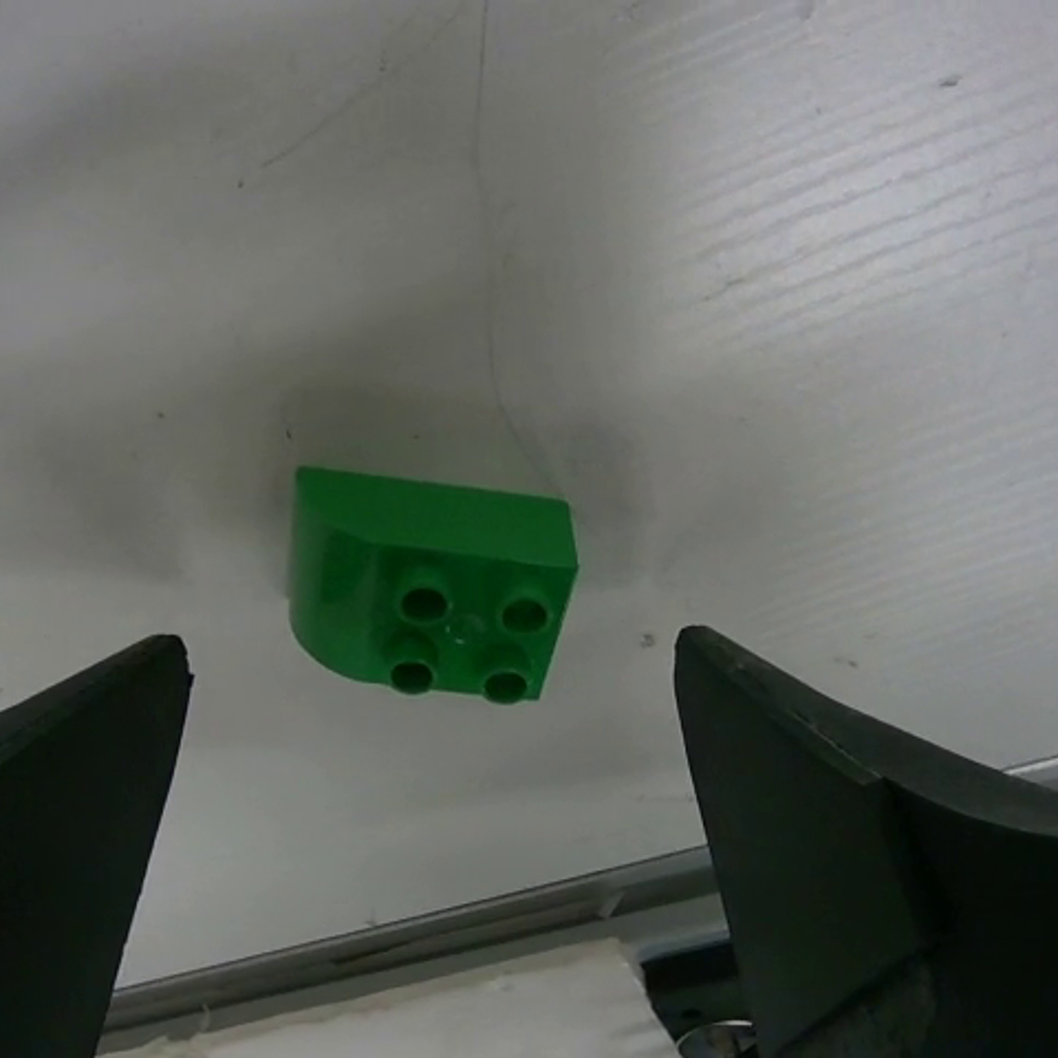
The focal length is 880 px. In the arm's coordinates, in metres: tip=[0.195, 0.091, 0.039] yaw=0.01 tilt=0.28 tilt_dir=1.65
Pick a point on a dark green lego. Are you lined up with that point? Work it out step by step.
Dark green lego: pixel (428, 585)
Going straight down, the gripper lands at: (430, 648)
Error right in the picture ≈ 0.000 m
Error up in the picture ≈ 0.017 m
Picture right, in the arm's axes = (cos(yaw), sin(yaw)) = (cos(0.01), sin(0.01)) = (1.000, 0.010)
Picture up, in the arm's axes = (-sin(yaw), cos(yaw)) = (-0.010, 1.000)
Move = error right × picture right + error up × picture up = 0.000 × (1.000, 0.010) + 0.017 × (-0.010, 1.000) = (0.000, 0.017) m
New position = tip + move = (0.195, 0.091) + (0.000, 0.017) = (0.195, 0.108) m
Length of the move = √(0.000² + 0.017²) = 0.017 m
Lined up (within 0.02 m)? 0.017 < 0.02, so yes
